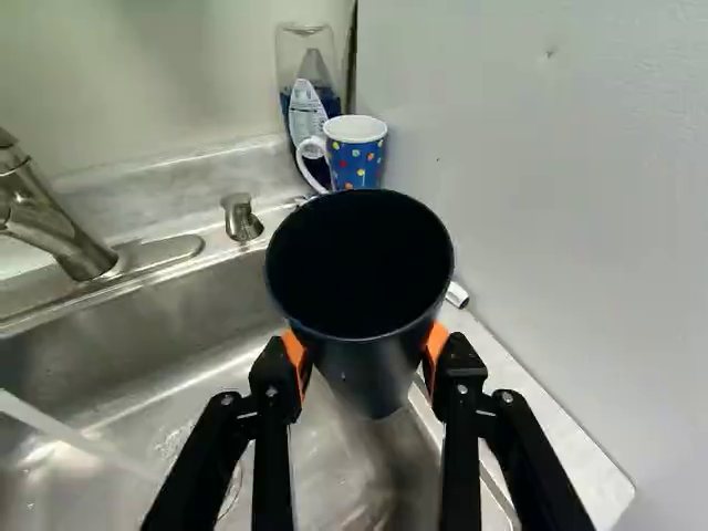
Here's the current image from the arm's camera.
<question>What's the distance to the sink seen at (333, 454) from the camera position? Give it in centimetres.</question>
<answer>Its depth is about 40.8 centimetres.</answer>
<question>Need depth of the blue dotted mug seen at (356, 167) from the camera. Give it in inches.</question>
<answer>It's 14.3 inches away.</answer>
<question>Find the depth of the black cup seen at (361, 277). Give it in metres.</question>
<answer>The camera is 0.170 metres from the black cup seen at (361, 277).</answer>
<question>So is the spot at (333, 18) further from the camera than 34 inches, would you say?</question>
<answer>no</answer>
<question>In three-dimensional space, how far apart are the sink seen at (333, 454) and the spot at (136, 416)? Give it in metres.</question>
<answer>Approximately 0.324 metres.</answer>
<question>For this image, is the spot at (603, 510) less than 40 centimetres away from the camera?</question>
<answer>yes</answer>
